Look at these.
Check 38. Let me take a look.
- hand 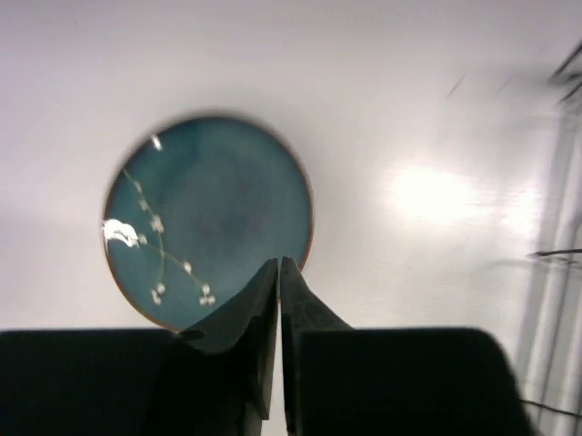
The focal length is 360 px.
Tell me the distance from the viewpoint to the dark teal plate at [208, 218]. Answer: I'd say 35.4 centimeters.
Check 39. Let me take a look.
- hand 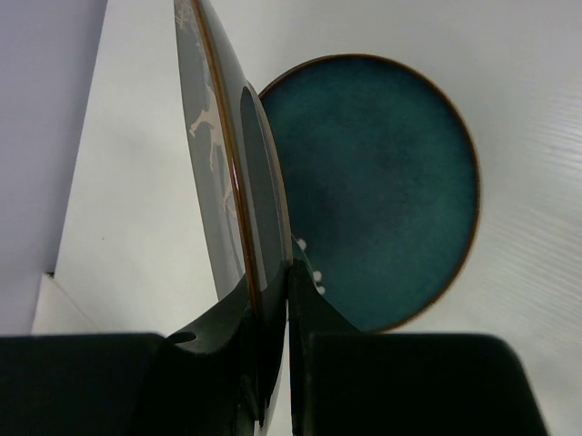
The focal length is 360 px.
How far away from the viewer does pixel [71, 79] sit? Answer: Looks like 49.8 centimeters.
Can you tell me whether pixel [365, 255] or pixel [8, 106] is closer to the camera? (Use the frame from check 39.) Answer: Pretty sure it's pixel [365, 255].
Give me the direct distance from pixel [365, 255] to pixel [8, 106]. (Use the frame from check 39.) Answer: It's about 49.7 centimeters.
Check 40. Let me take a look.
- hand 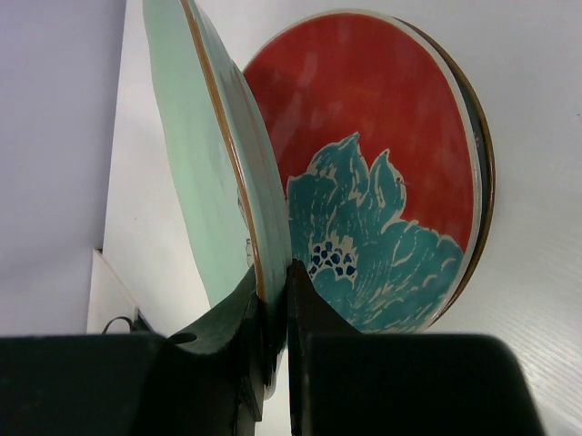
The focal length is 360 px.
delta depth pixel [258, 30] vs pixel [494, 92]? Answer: 12.1 centimeters more distance.
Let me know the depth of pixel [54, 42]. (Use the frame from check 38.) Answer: I'd say 44.2 centimeters.
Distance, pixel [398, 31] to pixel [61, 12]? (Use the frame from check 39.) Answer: It's about 44.1 centimeters.
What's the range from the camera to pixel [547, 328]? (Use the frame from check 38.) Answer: The depth is 29.9 centimeters.
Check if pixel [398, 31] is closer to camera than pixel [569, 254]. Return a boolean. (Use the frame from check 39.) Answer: False
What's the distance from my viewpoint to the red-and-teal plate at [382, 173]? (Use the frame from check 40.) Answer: Somewhere near 19.7 centimeters.
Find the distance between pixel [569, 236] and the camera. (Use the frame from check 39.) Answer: I'd estimate 21.5 centimeters.
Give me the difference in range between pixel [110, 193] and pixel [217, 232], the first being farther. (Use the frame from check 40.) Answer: That's about 40.6 centimeters.
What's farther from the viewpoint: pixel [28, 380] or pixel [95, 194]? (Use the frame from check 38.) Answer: It would be pixel [95, 194].
